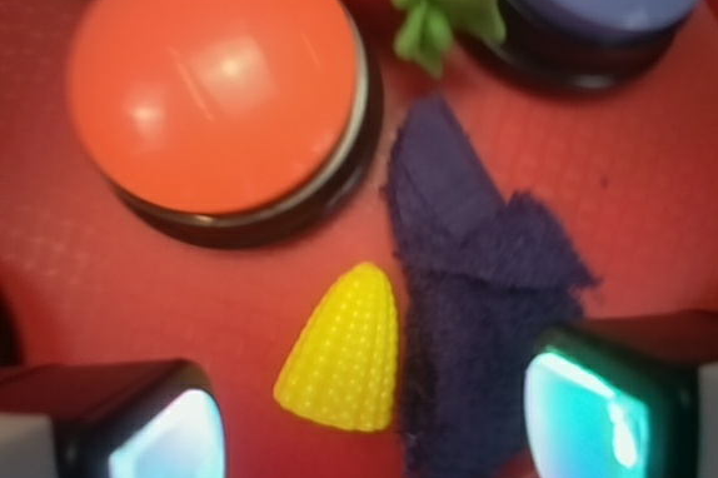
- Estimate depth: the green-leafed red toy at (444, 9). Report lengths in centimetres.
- About 10.4 cm.
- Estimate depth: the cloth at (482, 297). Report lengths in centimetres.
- About 11.7 cm.
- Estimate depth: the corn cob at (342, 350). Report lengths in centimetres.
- About 10.5 cm.
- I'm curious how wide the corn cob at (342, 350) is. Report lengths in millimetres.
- About 27 mm.
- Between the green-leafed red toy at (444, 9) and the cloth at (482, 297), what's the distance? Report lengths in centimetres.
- About 7.8 cm.
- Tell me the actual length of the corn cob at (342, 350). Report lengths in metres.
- About 0.039 m.
